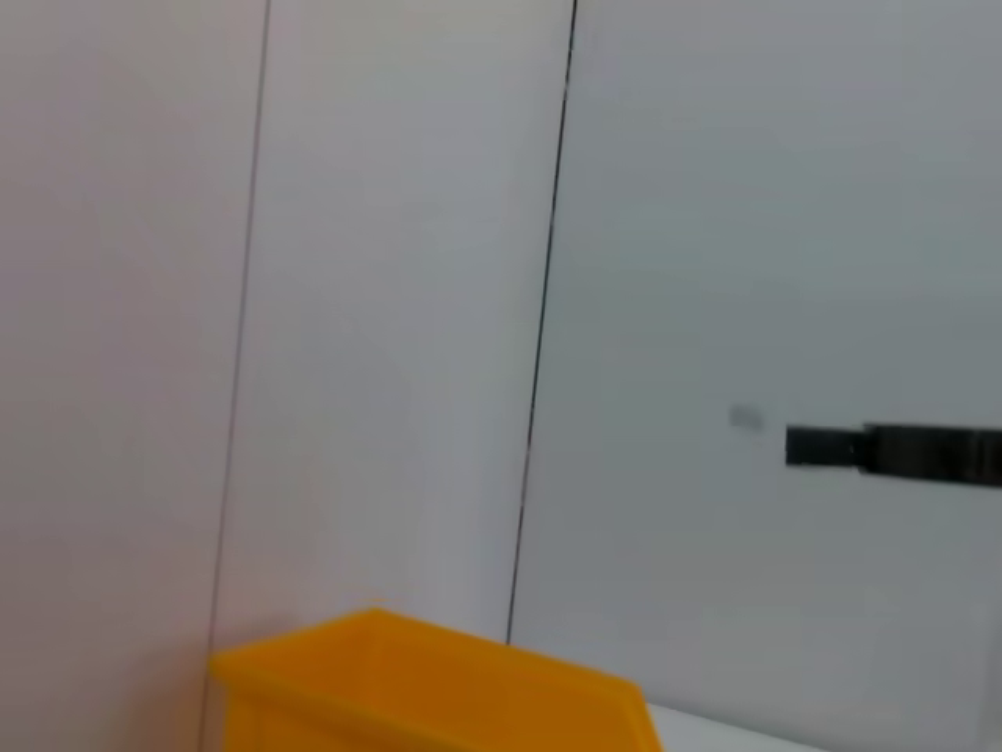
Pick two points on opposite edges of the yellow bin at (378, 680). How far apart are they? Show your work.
Real size ≈ 21.1 cm
Edge pixels: (221, 680), (623, 680)
Size in pixels = 623 - 221 = 402 px
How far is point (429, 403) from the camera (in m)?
0.735
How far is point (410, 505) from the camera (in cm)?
72.6
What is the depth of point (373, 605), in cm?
69.3
